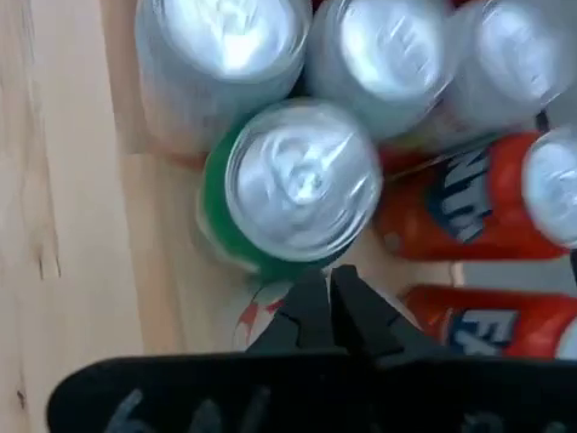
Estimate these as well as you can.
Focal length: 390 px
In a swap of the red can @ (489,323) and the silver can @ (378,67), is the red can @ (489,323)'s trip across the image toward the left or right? left
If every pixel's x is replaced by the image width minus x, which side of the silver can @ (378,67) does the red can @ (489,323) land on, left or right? left
